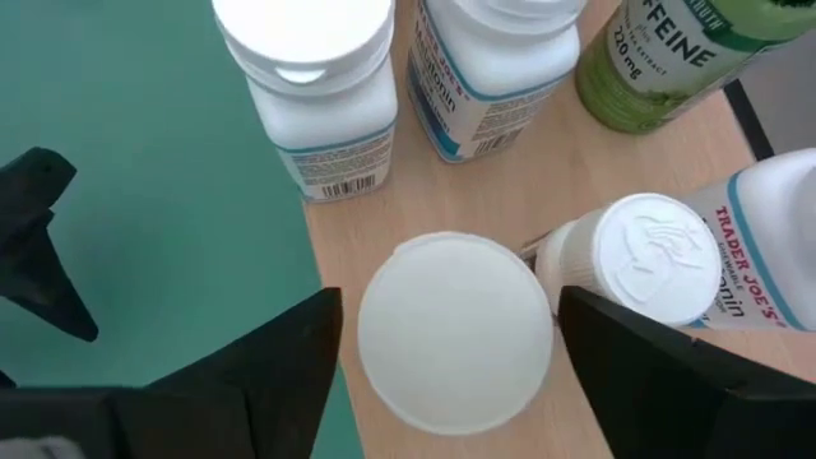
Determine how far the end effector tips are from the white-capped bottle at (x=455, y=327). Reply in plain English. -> The Euclidean distance from the gripper fingertips to the white-capped bottle at (x=455, y=327) is 1.8cm.
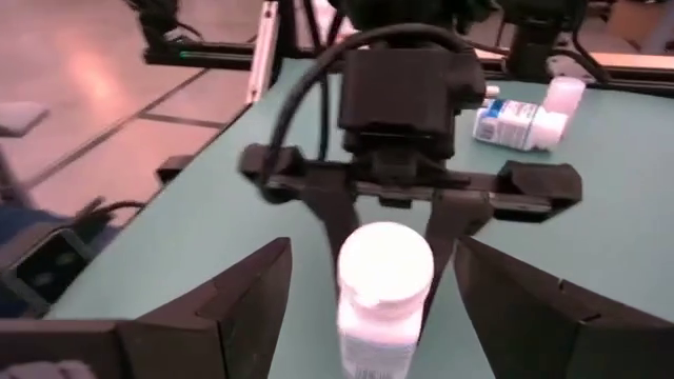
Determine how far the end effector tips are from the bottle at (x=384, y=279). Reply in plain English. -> The Euclidean distance from the gripper fingertips to the bottle at (x=384, y=279) is 2.6cm.
